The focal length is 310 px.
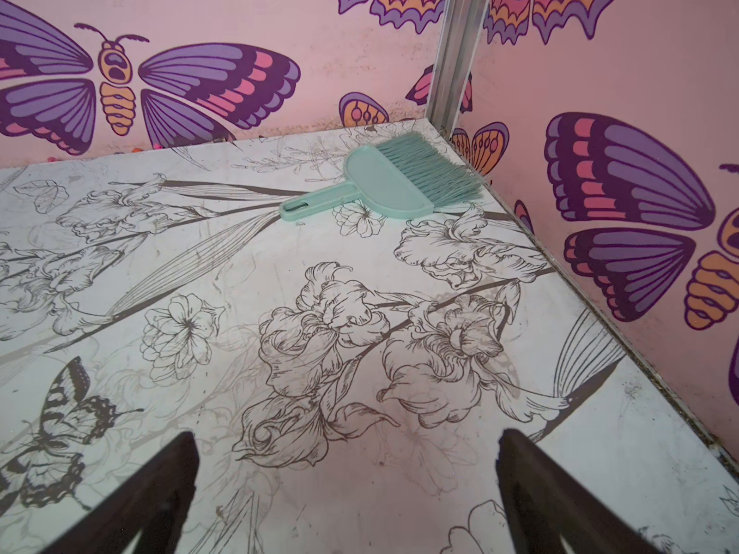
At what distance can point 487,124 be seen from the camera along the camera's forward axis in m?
0.389

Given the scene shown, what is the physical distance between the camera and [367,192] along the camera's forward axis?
0.311 m

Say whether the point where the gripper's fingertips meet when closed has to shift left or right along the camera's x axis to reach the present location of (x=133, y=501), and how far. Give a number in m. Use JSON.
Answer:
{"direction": "left", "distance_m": 0.045}

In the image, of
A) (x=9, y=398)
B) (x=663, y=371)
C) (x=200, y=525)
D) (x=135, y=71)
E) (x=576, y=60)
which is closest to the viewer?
(x=200, y=525)

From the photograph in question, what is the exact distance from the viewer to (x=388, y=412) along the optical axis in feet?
0.627

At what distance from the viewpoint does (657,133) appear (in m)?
0.238

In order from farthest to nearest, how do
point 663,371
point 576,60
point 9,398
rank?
1. point 576,60
2. point 663,371
3. point 9,398

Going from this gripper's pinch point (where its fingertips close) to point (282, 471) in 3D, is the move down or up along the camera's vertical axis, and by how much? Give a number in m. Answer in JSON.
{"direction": "down", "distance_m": 0.049}

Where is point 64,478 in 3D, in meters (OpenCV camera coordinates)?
(-0.161, 0.099, 0.154)

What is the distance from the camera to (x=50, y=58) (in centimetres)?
29.1

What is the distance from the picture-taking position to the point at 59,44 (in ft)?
0.942

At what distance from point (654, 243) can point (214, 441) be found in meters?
0.331

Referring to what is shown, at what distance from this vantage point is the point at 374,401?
0.194 metres

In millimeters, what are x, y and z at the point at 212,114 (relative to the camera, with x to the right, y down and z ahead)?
(-198, -190, 373)

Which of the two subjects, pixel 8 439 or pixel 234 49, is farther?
pixel 234 49

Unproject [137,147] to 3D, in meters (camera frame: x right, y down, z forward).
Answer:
(-0.290, -0.150, 0.365)

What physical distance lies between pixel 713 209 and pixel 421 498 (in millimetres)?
251

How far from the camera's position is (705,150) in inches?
8.51

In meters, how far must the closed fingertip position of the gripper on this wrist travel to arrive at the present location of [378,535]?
0.091

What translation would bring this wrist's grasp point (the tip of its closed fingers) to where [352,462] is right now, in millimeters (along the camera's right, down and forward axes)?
(-4, 46, 77)

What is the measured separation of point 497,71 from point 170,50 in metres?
0.366

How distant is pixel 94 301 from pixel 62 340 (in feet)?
0.102

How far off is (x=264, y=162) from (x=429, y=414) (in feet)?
0.966

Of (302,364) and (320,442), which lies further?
(302,364)

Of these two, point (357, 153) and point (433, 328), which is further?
point (357, 153)

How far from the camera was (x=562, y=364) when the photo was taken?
0.721 ft

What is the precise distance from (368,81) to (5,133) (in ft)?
1.389
